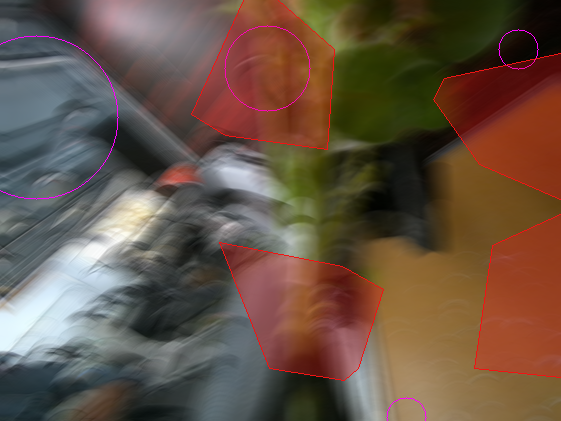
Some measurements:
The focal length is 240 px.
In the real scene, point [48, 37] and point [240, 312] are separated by 93.8 cm, point to point.
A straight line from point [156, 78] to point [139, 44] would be 7.7 cm long.
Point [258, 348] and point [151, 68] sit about 79.4 cm from each other.
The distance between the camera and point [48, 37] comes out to 67.7 cm.
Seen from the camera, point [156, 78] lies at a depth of 69.6 cm.
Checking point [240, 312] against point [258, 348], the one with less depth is point [258, 348].
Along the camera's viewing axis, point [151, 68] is 68.3 cm out.
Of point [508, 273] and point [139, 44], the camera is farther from point [139, 44].
